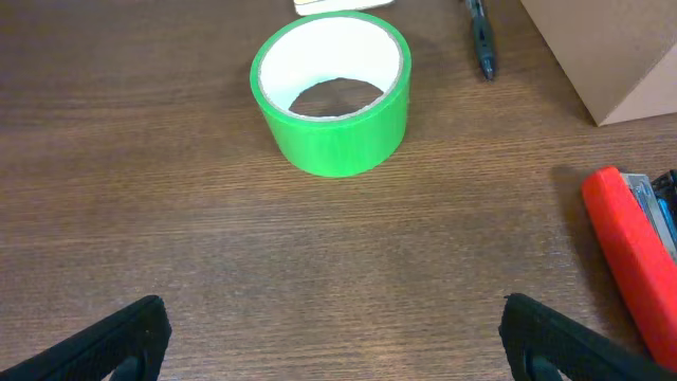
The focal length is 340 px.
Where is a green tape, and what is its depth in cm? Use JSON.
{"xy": [334, 46], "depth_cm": 22.3}
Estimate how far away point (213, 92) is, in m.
0.257
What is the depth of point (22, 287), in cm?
20.3
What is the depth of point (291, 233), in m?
0.198
